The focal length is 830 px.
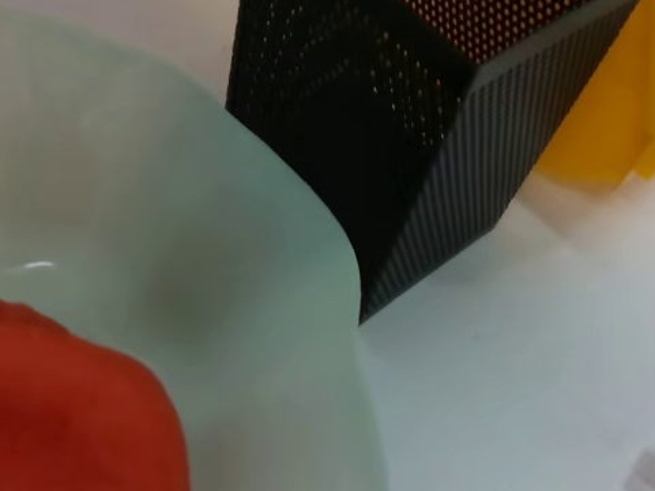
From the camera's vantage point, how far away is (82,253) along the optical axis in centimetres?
24.9

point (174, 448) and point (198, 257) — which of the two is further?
point (198, 257)

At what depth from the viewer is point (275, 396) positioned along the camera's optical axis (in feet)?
0.673

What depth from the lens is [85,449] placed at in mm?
164

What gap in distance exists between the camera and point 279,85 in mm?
228

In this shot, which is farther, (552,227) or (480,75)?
(552,227)

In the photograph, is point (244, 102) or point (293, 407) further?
point (244, 102)

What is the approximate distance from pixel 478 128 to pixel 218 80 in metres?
0.139

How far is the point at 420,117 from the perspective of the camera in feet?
0.642

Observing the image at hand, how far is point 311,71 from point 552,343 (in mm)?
124

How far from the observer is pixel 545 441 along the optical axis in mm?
254

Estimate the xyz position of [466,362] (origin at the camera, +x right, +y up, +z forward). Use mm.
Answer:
(44, -37, 264)

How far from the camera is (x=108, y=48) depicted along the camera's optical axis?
0.235 metres

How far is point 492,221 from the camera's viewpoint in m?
0.286

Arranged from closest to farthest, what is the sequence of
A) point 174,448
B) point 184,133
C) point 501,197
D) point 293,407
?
point 174,448 → point 293,407 → point 184,133 → point 501,197

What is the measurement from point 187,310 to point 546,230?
5.46 inches

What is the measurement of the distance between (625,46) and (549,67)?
49 millimetres

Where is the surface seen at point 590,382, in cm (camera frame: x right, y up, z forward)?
(8.4, -4.4, 26.9)

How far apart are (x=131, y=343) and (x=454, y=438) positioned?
0.327 feet

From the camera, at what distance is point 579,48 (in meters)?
0.212

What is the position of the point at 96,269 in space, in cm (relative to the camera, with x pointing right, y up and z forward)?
(-7.0, -0.7, 24.8)

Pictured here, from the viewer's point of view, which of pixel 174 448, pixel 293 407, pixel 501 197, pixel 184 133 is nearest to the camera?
pixel 174 448

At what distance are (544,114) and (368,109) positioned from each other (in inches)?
2.16
